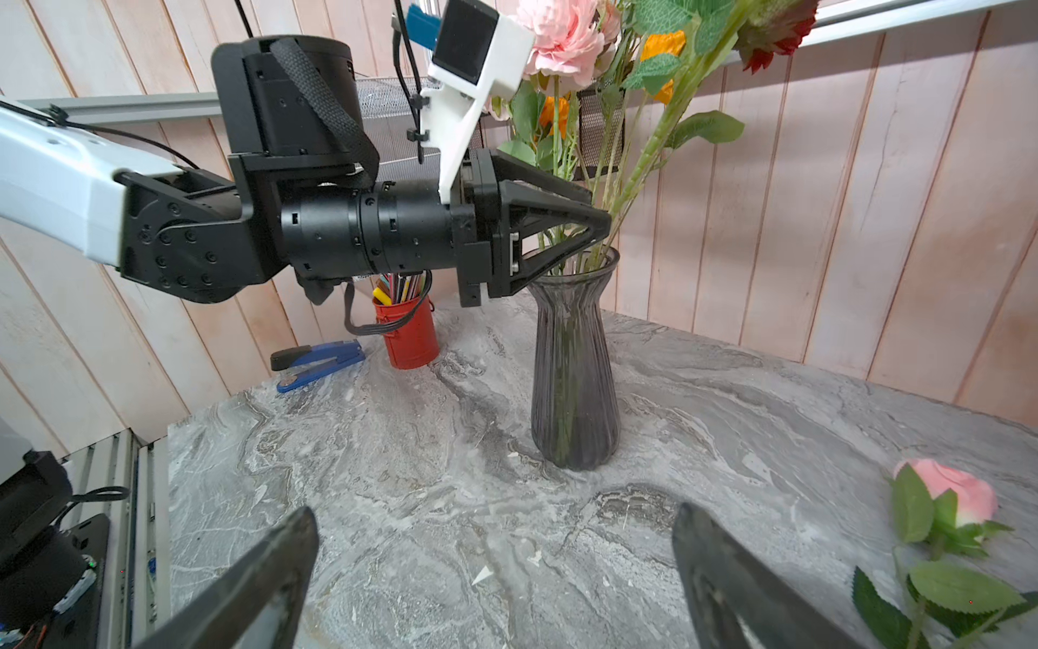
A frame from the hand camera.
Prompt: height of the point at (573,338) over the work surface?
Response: around 0.148 m

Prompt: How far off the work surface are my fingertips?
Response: around 0.240 m

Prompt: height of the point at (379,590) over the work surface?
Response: around 0.000 m

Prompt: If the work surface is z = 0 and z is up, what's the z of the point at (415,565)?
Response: around 0.000 m

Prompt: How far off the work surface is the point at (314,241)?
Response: around 0.287 m

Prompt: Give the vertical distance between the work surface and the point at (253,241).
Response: around 0.294 m

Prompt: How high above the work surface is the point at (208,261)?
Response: around 0.287 m

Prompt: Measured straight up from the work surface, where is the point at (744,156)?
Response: around 0.254 m

